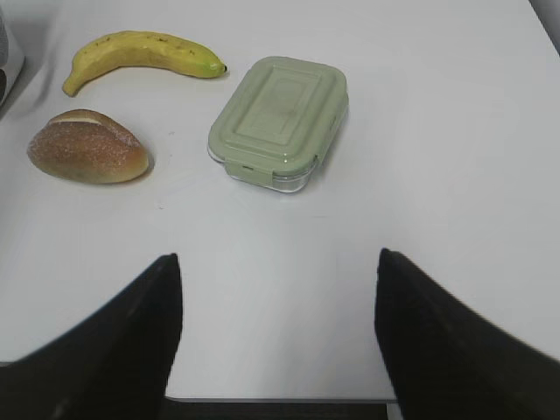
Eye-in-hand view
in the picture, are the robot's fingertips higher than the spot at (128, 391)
Yes.

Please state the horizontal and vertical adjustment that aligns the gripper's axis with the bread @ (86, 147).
Go 0.168 m left and 0.050 m down.

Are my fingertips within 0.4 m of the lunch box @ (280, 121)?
Yes

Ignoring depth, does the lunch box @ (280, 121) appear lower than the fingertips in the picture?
No.

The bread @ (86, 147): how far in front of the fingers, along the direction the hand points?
Around 0.278 m to go.

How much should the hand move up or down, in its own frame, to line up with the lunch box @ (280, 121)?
Go 0.027 m down.

